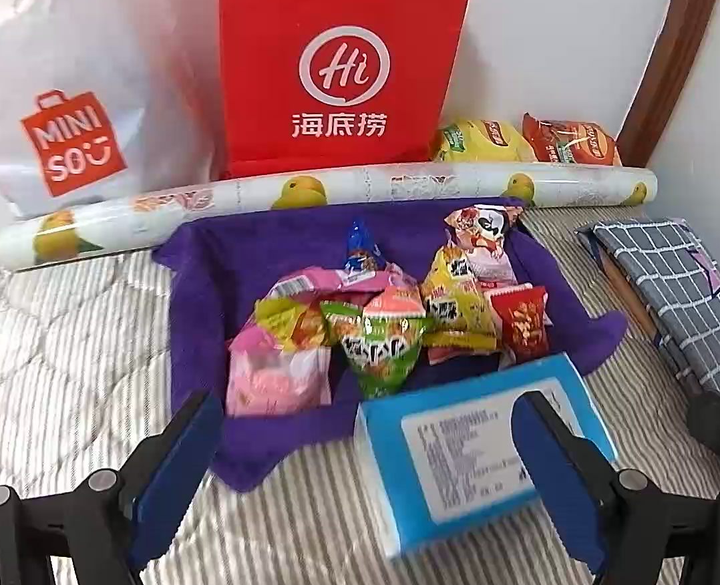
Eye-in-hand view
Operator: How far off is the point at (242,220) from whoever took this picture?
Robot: Estimated at 36.3 cm.
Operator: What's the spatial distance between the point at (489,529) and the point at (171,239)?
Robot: ~35.5 cm
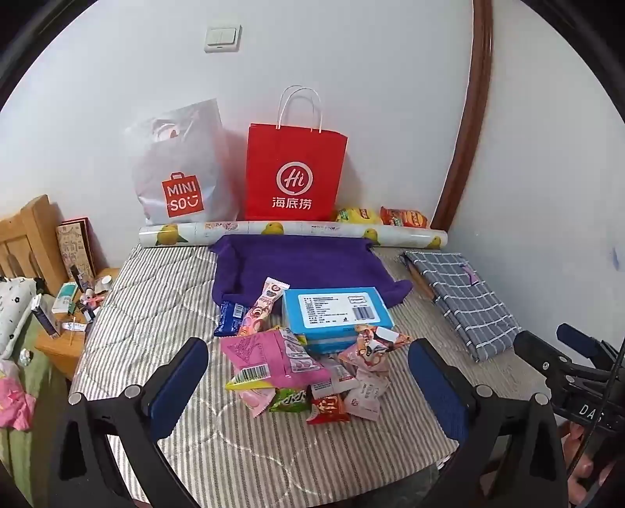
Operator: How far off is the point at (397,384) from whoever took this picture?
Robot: Estimated at 31.4 cm.
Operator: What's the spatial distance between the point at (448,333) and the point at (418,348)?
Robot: ~40.1 cm
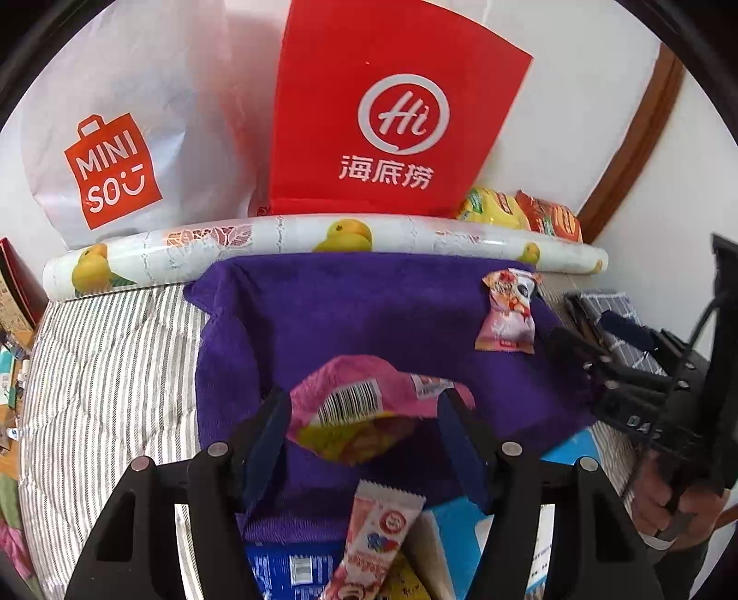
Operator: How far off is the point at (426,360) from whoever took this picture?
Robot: Estimated at 23.9 cm.
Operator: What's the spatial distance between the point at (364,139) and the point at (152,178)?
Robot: ~18.7 cm
